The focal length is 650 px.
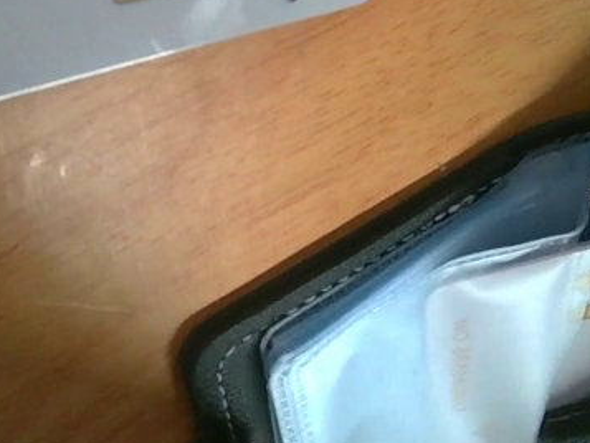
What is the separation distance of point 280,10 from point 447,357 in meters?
0.071

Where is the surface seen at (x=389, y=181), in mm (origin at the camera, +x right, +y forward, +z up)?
(12, 90, 5)

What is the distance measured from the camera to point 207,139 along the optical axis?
6.6 cm

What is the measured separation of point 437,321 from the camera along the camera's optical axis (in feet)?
0.349

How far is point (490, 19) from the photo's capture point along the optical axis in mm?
87

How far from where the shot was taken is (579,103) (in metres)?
0.114

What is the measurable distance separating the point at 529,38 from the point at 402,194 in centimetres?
2.8

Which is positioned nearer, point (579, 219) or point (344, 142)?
point (344, 142)

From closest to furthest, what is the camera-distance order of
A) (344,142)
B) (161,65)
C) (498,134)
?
(161,65)
(344,142)
(498,134)

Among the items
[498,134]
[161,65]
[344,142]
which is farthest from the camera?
[498,134]

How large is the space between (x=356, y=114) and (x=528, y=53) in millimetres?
33

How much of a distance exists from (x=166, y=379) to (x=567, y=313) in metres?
0.071

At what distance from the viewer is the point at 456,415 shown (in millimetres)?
122

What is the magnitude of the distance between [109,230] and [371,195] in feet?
0.126

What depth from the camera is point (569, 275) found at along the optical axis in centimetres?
10.8

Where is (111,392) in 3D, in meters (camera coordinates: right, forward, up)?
(-0.022, 0.074, -0.020)

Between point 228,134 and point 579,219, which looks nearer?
point 228,134

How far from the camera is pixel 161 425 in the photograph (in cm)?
8.3

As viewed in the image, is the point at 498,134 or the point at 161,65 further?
the point at 498,134

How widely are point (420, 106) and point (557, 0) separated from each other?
27mm

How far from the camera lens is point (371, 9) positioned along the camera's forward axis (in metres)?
0.072

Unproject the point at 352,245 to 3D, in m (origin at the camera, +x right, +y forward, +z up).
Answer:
(0.008, 0.089, -0.003)

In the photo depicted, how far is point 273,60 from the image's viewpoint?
2.62 inches
